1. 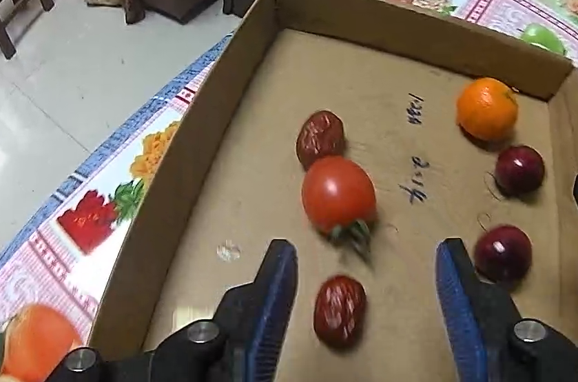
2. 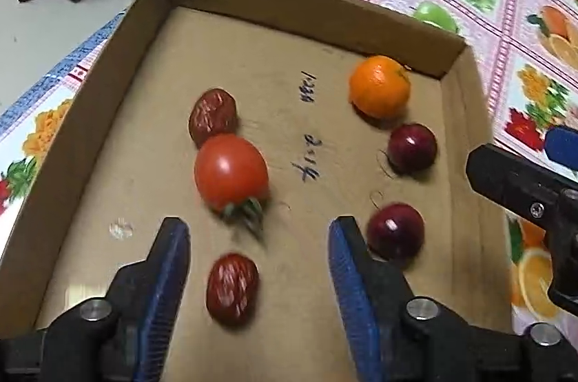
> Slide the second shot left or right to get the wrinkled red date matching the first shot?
right
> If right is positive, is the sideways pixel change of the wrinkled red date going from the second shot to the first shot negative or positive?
positive
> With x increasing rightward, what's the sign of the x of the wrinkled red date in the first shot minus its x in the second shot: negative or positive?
positive
